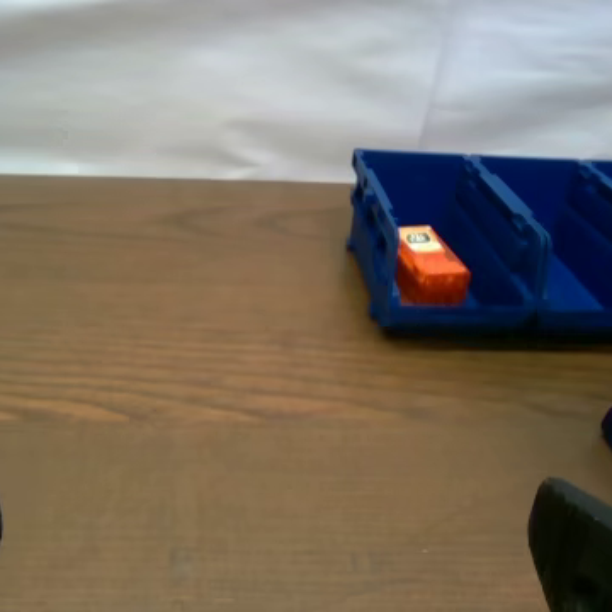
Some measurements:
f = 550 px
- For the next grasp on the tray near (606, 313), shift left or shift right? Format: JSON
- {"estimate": "right"}
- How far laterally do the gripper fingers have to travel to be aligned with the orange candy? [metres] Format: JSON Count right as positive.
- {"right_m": 0.10}
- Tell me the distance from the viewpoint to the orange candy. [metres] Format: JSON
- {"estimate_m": 0.38}
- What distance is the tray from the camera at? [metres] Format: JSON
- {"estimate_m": 0.37}
